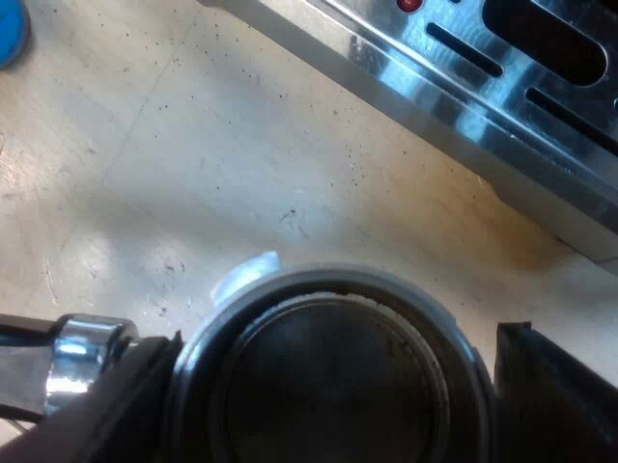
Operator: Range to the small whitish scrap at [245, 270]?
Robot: 12.2 inches
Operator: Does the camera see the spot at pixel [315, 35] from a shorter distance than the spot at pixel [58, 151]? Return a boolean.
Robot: True
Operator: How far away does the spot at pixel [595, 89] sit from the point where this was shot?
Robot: 9.5 inches
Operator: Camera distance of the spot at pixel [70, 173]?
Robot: 12.2 inches
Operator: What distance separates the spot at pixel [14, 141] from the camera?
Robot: 12.2 inches
